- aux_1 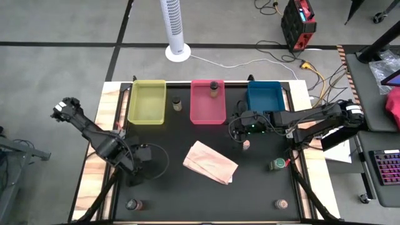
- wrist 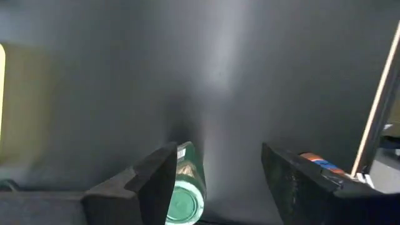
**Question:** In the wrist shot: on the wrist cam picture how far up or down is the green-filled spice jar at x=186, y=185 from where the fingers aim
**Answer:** 4.7 centimetres down

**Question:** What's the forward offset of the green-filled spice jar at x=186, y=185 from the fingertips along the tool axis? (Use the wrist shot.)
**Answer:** Approx. 2.9 centimetres

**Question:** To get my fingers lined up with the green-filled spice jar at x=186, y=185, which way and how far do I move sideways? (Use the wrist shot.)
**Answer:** 2.2 centimetres left

